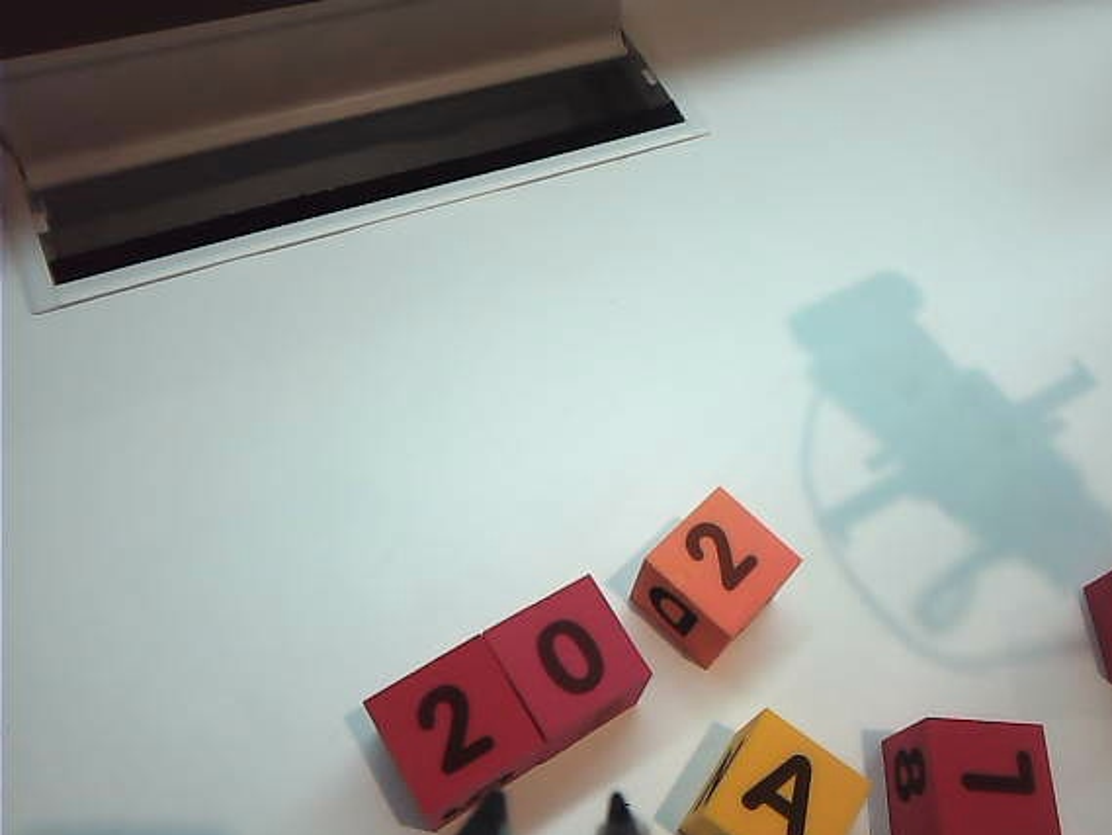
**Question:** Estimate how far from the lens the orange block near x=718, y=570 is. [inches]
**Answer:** 15.0 inches.

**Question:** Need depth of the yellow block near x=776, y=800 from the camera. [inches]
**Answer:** 13.5 inches.

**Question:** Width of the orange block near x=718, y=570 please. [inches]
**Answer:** 2.8 inches.

